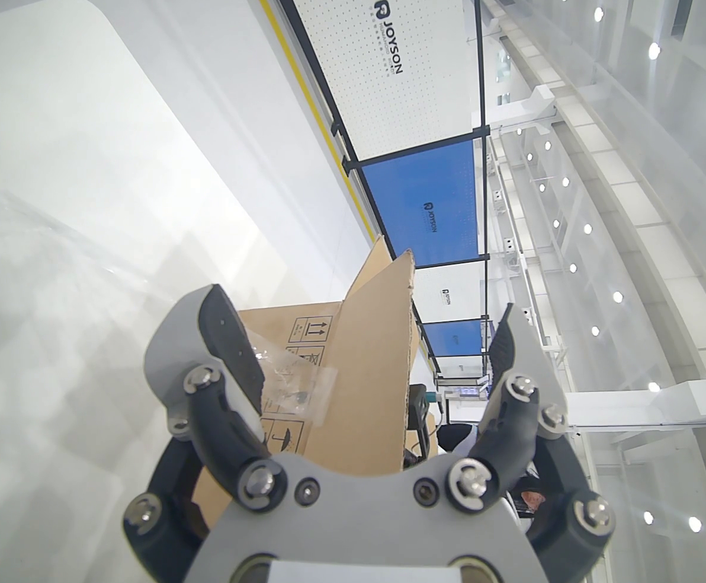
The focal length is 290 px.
The point at (678, 335) has a depth from the camera of 557 centimetres.
The point at (131, 443) has a depth from the camera of 26 centimetres.
The point at (462, 133) has a depth from the camera of 206 centimetres.
